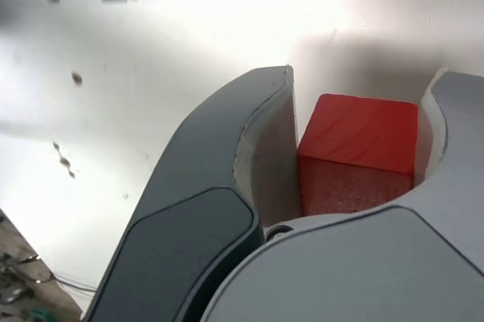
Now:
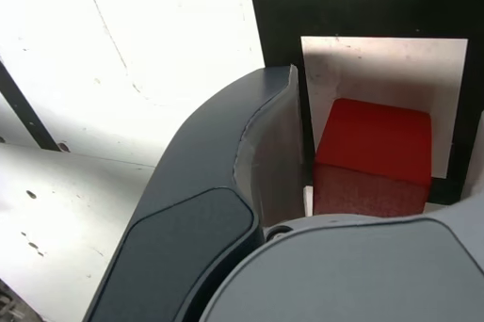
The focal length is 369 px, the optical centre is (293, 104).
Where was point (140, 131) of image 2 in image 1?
out of view
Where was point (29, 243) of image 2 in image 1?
[61, 160]
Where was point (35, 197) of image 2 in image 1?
[81, 82]
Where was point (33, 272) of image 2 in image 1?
[58, 206]
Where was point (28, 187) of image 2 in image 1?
[75, 68]
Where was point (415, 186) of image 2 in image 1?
moved
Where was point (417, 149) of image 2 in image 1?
moved
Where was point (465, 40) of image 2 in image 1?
out of view
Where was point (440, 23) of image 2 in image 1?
out of view
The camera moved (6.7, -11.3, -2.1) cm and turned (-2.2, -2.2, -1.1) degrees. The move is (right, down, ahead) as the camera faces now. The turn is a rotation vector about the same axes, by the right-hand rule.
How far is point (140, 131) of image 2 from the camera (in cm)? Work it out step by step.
Same point in image 1: out of view, so can't triangulate
Depth ≈ 21.5 cm
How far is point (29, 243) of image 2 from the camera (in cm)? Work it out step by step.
Same point in image 1: (61, 160)
Lens distortion: small
With the camera's turn undone = (61, 160) rotated by (2.2, 2.2, 1.1) degrees = (80, 140)
Parallax in y = 140 - 243 = -103 px
Pixels from centre = 140 - 104 = 36 px
Depth = (focal length · move down - pixels from centre · move ahead) / parallax = (369 · (-11.3) - 36 · (-2.1)) / (-103) = (-4169.7 - (-75.6)) / (-103) = -4094.1 / (-103) = 39.7 cm
